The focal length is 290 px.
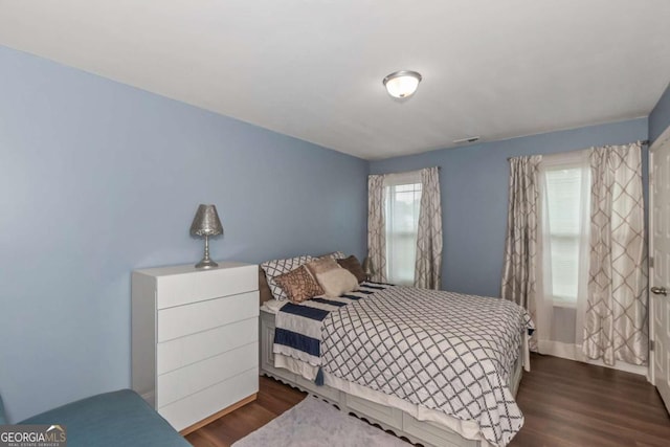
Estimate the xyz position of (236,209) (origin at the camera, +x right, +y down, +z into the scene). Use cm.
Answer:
(-96, -13, 287)

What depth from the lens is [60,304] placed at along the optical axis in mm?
1855

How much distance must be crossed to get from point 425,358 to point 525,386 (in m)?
1.46

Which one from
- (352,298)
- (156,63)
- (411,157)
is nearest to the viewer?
(156,63)

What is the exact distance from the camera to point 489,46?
5.44 feet

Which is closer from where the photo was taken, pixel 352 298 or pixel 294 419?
pixel 294 419

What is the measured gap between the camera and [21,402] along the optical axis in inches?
68.2

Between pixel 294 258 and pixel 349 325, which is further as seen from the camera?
pixel 294 258

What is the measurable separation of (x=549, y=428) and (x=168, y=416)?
258 centimetres

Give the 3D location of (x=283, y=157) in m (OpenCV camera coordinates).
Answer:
(-0.59, -0.75, 3.35)

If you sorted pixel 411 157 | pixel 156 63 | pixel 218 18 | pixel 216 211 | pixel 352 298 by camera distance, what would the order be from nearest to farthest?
pixel 218 18 → pixel 156 63 → pixel 216 211 → pixel 352 298 → pixel 411 157

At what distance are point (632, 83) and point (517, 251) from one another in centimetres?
183

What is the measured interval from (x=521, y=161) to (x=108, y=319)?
4181mm

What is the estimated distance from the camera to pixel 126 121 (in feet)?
7.07

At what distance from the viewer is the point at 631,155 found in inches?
110

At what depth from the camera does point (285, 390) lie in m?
2.57

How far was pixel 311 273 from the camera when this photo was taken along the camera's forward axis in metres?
3.04

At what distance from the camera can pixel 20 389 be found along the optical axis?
172 centimetres

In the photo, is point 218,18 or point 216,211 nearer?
point 218,18

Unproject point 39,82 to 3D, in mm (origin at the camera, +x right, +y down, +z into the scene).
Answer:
(-1805, -863, 1800)

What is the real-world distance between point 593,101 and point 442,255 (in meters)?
2.26

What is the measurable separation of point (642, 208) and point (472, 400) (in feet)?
8.56

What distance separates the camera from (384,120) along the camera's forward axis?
290cm
